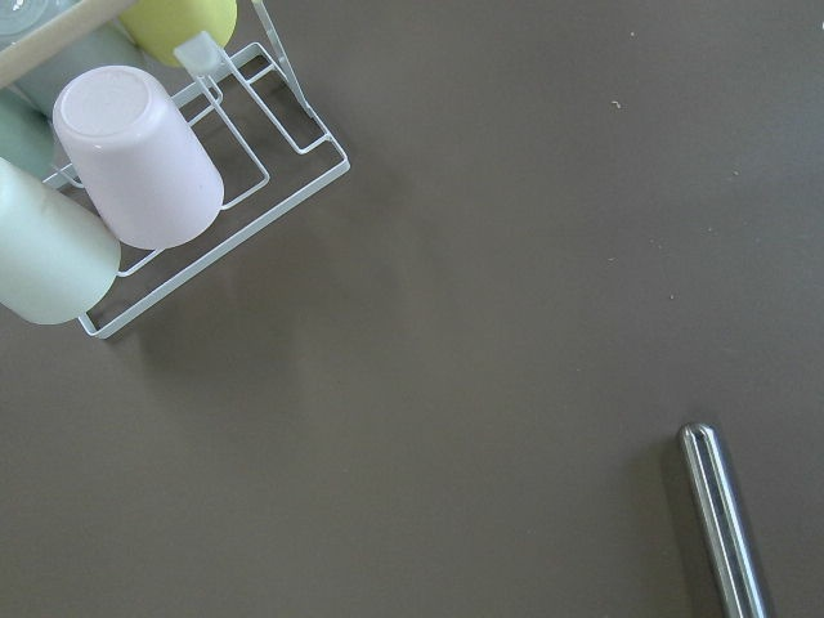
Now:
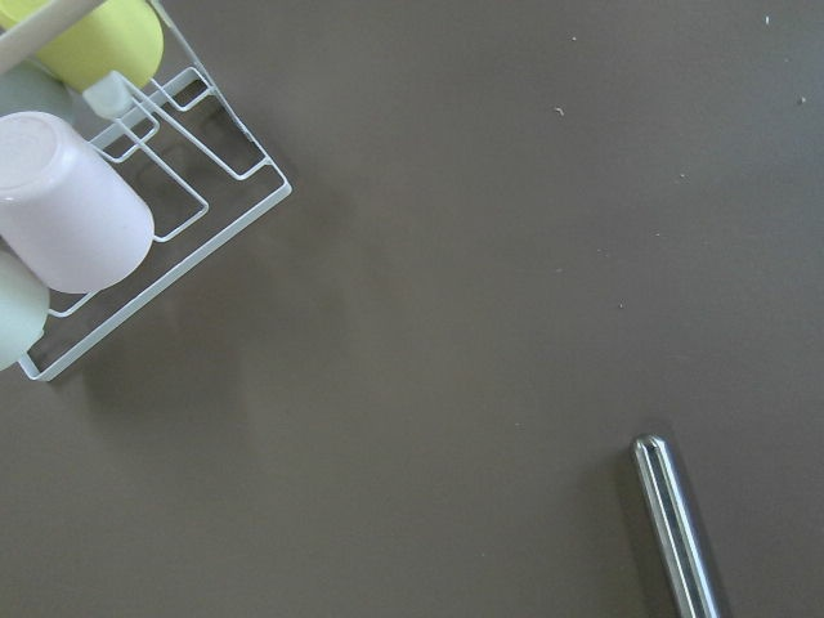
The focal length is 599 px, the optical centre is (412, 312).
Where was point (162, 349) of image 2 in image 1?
[217, 314]
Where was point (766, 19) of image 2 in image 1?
[822, 25]
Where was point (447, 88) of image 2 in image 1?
[508, 74]
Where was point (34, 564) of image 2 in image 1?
[81, 517]
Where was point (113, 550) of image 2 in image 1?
[161, 507]
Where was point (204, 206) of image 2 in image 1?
[265, 177]
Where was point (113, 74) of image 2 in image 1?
[204, 34]
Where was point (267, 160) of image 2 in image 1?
[327, 136]
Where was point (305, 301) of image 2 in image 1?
[360, 275]
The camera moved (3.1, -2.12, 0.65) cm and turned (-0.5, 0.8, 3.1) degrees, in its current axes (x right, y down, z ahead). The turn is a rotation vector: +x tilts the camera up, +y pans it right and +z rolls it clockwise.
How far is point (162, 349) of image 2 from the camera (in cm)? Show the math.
Match in image 1: (217, 314)
Lens distortion: small
With the camera's turn undone = (217, 314) rotated by (0.5, -0.8, -3.1) degrees = (208, 320)
Shift in x = 208 - 162 = 46 px
Pixels from centre = 208 - 412 = -204 px
Depth = (focal length * move right - pixels from centre * move ahead) / shift = (599 * 3.1 - (-204) * 0.65) / 46 = (1856.9 - (-132.6)) / 46 = 1989.5 / 46 = 43.2 cm
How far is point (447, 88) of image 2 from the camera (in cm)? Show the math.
Match in image 1: (508, 74)
Lens distortion: small
With the camera's turn undone = (508, 74) rotated by (0.5, -0.8, -3.1) degrees = (487, 64)
Shift in x = 487 - 447 = 40 px
Pixels from centre = 487 - 412 = 75 px
Depth = (focal length * move right - pixels from centre * move ahead) / shift = (599 * 3.1 - 75 * 0.65) / 40 = (1856.9 - 48.75) / 40 = 1808.15 / 40 = 45.2 cm
